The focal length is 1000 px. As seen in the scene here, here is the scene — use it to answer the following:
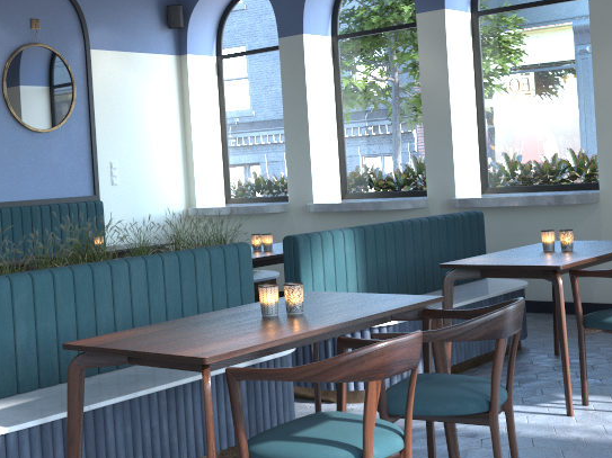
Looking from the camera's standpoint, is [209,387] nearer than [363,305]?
Yes

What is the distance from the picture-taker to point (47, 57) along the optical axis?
9.46 meters

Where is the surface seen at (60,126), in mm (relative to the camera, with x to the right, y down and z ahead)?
(-2385, -994, 9555)

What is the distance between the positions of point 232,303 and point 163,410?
106cm

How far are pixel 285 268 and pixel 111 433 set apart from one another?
193 cm

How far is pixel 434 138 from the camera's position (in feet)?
29.7

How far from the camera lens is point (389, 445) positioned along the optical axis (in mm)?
3135

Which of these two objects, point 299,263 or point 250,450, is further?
point 299,263

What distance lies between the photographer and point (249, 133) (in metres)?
11.0

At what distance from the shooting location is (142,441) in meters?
4.15

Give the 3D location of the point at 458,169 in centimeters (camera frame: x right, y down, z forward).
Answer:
(136, -54, 902)

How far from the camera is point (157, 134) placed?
34.8ft

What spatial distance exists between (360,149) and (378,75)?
0.76m

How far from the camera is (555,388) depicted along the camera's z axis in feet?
18.9

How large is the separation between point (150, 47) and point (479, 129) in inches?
143

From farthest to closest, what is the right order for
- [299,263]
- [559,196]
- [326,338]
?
[559,196], [299,263], [326,338]

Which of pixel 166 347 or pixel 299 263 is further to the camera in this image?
pixel 299 263

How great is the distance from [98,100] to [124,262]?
5.70m

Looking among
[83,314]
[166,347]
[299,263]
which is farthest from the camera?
[299,263]

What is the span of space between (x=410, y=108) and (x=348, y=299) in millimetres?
5775

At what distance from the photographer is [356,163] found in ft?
33.5

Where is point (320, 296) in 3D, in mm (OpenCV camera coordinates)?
(63, 295, 4408)

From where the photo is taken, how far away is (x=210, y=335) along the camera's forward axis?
348 cm
